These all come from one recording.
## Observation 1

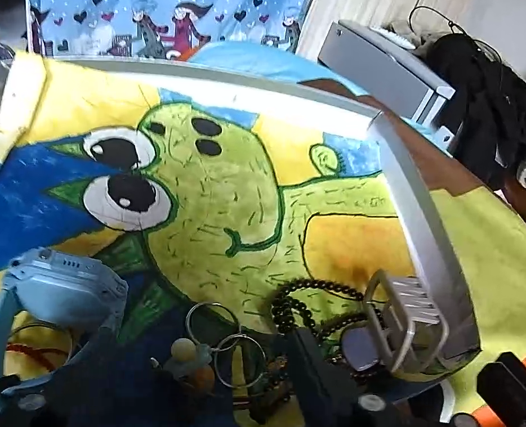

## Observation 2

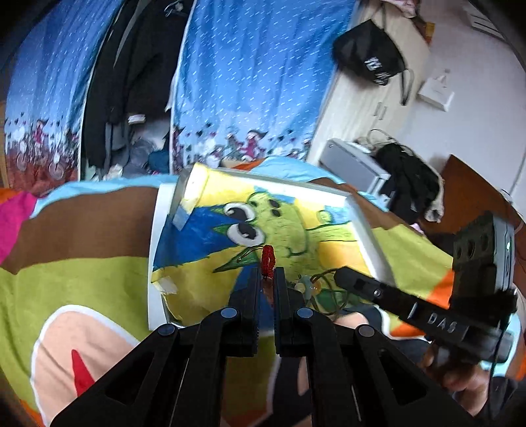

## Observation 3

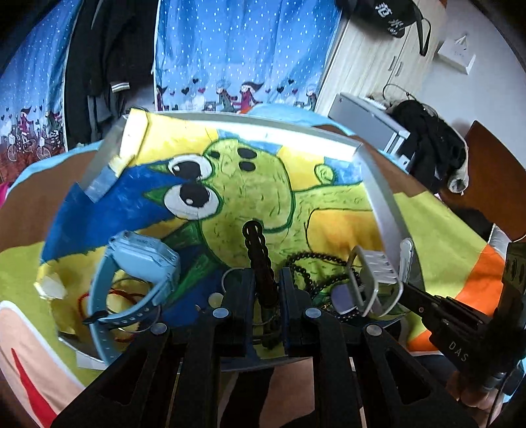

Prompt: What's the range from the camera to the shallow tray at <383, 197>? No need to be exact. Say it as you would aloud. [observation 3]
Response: Ten inches

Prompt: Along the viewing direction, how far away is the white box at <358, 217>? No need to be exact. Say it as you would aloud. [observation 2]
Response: Fifteen inches

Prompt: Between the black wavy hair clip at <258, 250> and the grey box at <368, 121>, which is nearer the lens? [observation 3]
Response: The black wavy hair clip

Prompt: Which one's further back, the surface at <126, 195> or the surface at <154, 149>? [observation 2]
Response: The surface at <154, 149>

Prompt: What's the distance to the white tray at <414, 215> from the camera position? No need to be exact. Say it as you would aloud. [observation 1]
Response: Twelve inches

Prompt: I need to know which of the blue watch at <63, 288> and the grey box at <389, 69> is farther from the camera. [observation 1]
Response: The grey box

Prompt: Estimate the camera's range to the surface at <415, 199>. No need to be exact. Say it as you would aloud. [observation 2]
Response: Twenty-eight inches

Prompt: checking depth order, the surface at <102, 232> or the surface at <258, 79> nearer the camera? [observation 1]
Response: The surface at <102, 232>

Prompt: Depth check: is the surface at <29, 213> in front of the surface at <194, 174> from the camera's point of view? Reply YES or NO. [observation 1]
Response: YES

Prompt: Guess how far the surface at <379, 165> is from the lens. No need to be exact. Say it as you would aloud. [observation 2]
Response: Thirty-one inches

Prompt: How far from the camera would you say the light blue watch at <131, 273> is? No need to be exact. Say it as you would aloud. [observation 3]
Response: Five inches

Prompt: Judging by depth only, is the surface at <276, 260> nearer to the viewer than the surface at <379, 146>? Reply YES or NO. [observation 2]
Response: YES

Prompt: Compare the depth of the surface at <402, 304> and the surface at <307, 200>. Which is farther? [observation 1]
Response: The surface at <307, 200>

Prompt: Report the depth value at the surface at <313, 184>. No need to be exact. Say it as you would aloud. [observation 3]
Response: Nine inches

